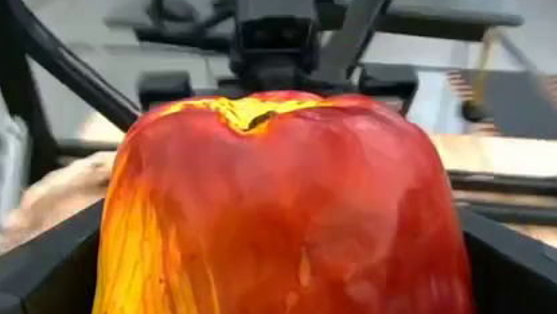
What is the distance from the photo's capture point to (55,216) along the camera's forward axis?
15.0 centimetres

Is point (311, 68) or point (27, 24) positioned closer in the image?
point (311, 68)

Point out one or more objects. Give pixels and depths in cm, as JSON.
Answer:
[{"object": "red-and-yellow fruit", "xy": [275, 221], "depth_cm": 6.2}]

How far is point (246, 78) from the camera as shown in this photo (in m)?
0.275

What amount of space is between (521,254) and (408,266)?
0.024 metres

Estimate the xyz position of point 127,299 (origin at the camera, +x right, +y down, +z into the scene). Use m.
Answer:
(-0.022, 0.021, 0.064)

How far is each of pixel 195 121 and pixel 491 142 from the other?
2.385ft

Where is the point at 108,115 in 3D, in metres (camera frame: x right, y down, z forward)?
(-0.205, -0.050, 0.502)

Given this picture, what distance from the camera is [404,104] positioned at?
30.3 cm

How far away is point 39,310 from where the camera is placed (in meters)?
0.061

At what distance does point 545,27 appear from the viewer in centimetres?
332.6

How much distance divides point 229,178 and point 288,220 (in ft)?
0.034

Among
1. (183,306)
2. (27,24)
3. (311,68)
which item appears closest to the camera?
(183,306)

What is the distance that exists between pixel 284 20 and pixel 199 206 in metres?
0.204

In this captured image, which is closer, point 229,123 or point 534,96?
point 229,123

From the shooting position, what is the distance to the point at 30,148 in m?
0.521

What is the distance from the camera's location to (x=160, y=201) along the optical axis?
6.5cm

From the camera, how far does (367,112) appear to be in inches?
2.93
